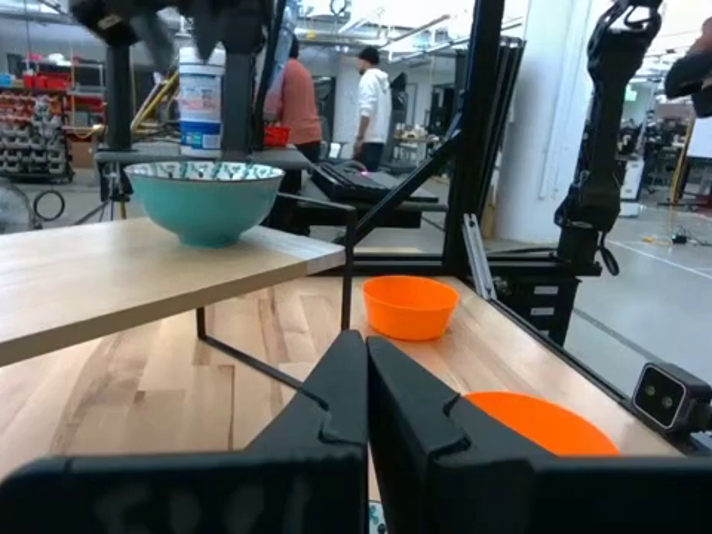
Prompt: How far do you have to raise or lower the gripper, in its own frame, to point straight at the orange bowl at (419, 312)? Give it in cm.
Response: down by 16.9

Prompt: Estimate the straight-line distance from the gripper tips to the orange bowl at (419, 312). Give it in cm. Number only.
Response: 43.6

